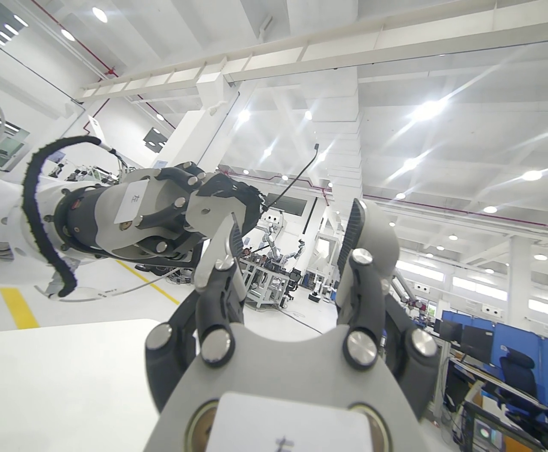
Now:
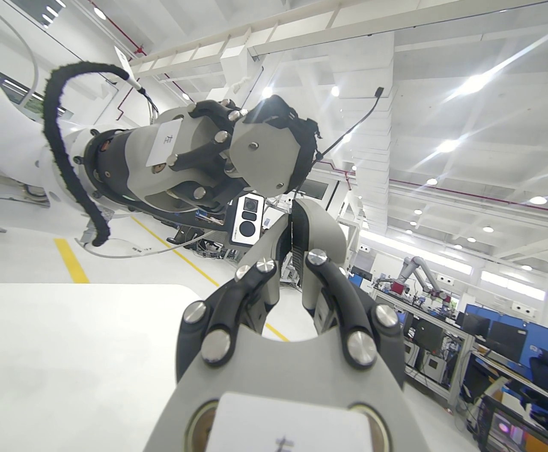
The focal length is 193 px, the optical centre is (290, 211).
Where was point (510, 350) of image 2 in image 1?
[481, 352]
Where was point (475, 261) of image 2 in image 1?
[446, 268]
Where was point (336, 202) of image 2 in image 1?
[315, 217]
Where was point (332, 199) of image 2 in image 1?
[311, 215]
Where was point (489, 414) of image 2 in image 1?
[471, 421]
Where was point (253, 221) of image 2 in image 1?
moved
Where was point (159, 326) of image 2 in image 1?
[122, 370]
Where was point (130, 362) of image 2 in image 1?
[89, 412]
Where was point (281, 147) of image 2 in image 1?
[226, 210]
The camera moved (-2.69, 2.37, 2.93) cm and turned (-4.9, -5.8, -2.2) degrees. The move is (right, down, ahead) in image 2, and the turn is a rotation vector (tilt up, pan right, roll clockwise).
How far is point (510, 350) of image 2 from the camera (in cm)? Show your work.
Same point in image 1: (481, 352)
Lens distortion: small
With the camera's turn undone = (481, 352) rotated by (4.9, 5.8, 2.2) degrees = (504, 349)
Shift in x = 504 − 510 = -6 px, too small to triangulate
Depth ≈ 217.2 cm
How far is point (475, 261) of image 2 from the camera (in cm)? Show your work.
Same point in image 1: (446, 268)
Lens distortion: small
With the camera's turn undone = (446, 268) rotated by (4.9, 5.8, 2.2) degrees = (475, 262)
Shift in y = 262 − 261 = 1 px, too small to triangulate
Depth ≈ 535.0 cm
